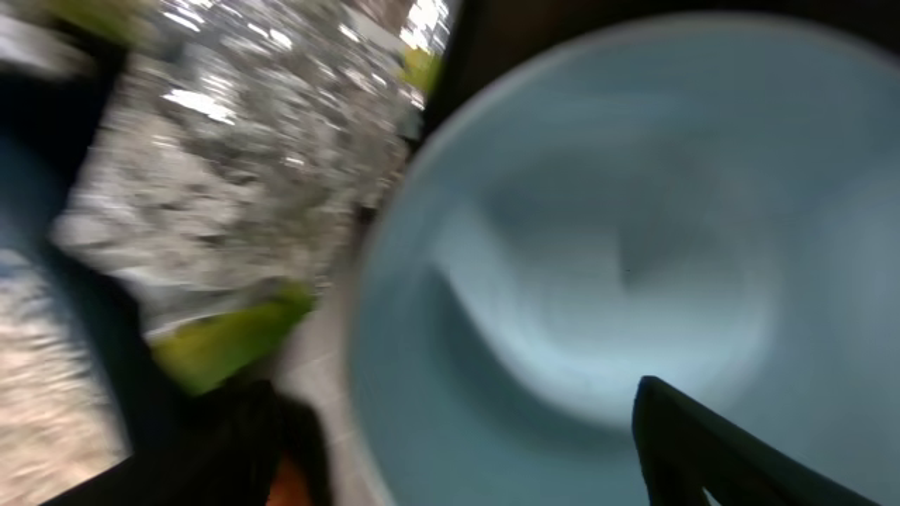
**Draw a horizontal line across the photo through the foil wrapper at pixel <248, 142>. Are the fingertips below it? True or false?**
True

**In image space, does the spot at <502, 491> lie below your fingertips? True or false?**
True

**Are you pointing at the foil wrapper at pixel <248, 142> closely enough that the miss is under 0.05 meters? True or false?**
False

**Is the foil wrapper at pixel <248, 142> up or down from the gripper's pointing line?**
up

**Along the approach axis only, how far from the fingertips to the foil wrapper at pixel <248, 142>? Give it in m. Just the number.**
0.029

